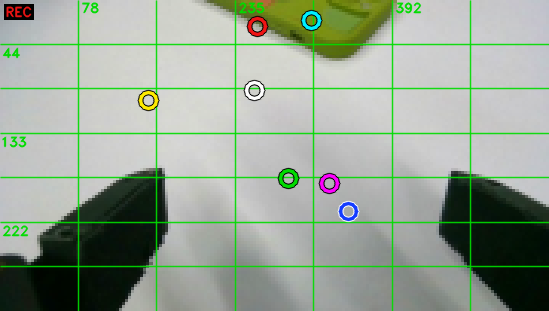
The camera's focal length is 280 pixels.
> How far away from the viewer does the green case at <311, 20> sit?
18.0 cm
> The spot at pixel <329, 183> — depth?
13.1 cm
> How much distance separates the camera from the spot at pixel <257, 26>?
19.7 cm
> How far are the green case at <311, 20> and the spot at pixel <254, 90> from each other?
6.2 cm
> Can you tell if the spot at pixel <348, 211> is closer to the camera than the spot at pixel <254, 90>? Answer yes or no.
Yes
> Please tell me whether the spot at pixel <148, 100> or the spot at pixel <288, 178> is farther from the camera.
The spot at pixel <148, 100>
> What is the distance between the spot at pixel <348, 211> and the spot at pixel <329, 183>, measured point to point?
1.6 cm
